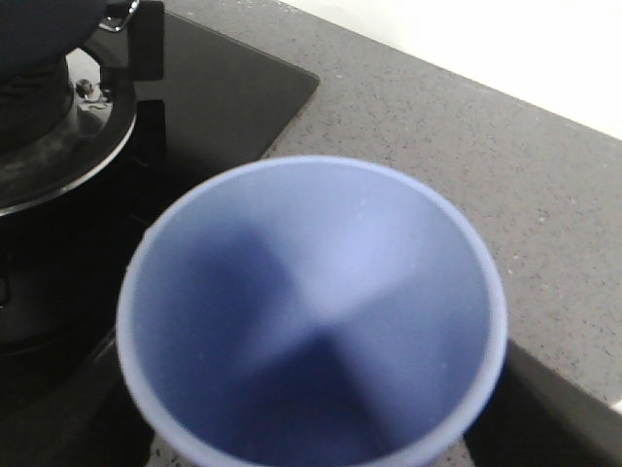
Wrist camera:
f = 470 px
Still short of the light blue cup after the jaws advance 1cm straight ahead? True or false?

True.

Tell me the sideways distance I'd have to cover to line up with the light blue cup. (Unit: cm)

0.1 to the left

